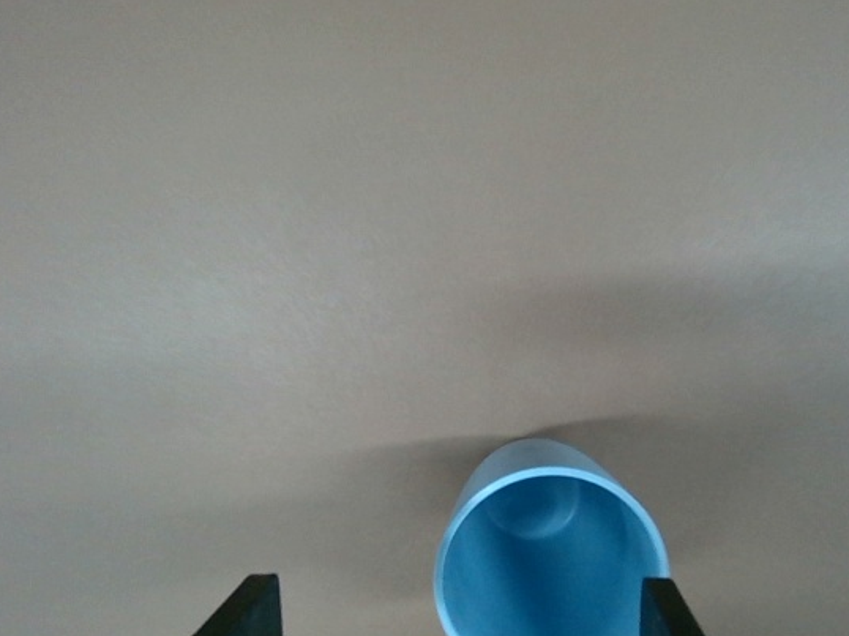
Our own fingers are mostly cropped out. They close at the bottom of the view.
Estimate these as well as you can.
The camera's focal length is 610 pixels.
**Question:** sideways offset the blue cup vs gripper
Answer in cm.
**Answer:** 3.3 cm to the right

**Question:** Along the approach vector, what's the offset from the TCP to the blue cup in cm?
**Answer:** 11.8 cm

